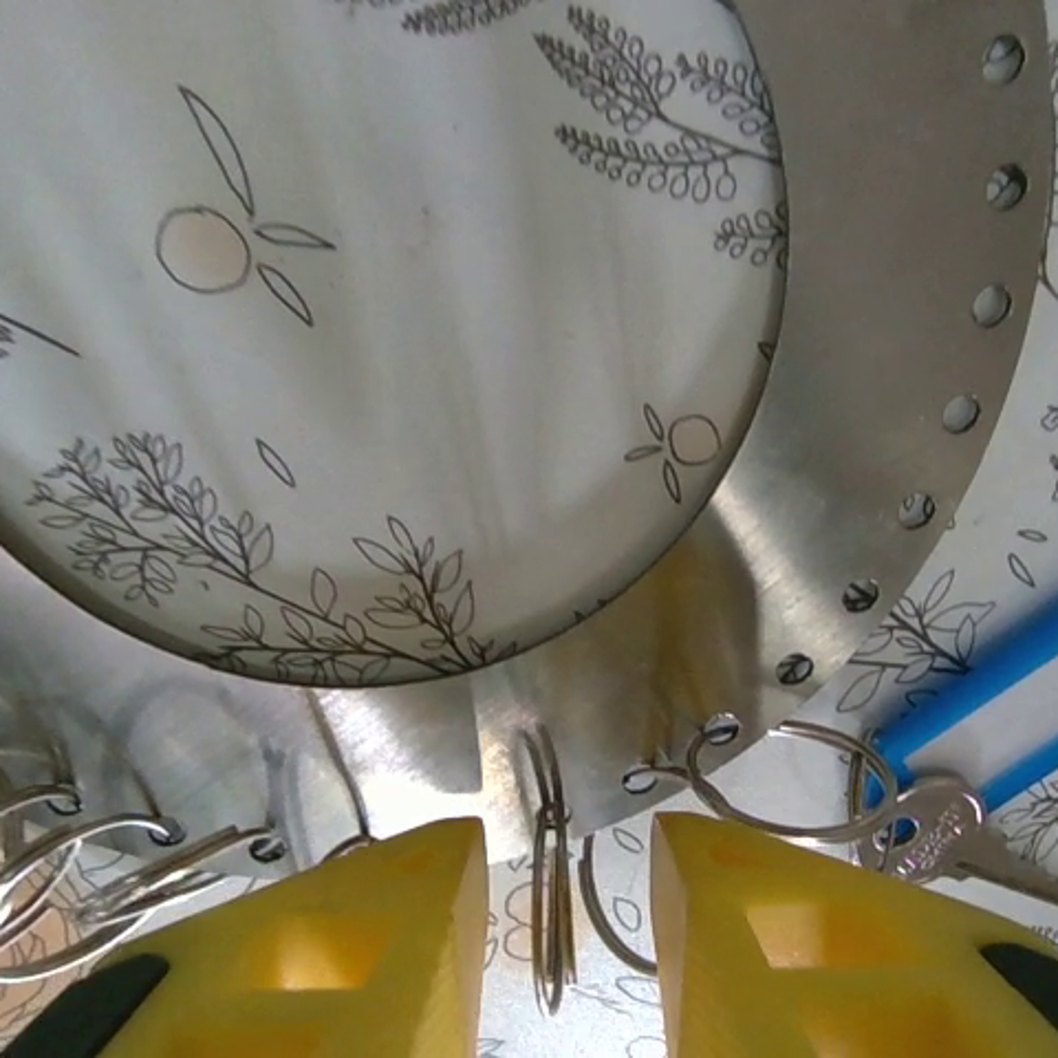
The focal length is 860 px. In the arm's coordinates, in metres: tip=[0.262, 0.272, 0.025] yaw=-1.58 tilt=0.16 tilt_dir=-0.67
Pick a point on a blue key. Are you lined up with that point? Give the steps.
Blue key: at (1050, 695)
Where the gripper would land: (558, 787)
Gap right in the picture ≈ 0.063 m
Gap up in the picture ≈ 0.009 m
Picture right, in the arm's axes = (cos(yaw), sin(yaw)) = (cos(-1.58), sin(-1.58)) = (-0.009, -1.000)
Picture up, in the arm's axes = (-sin(yaw), cos(yaw)) = (1.000, -0.009)
Move = gap right * picture right + gap up * picture up = 0.063 * (-0.009, -1.000) + 0.009 * (1.000, -0.009) = (0.008, -0.063) m
New position = tip + move = (0.262, 0.272) + (0.008, -0.063) = (0.270, 0.209) m
Length of the move = sqrt(0.008^2 + (-0.063)^2) = 0.064 m
Lined up (within 0.02 m)? 0.064 >= 0.02, so no
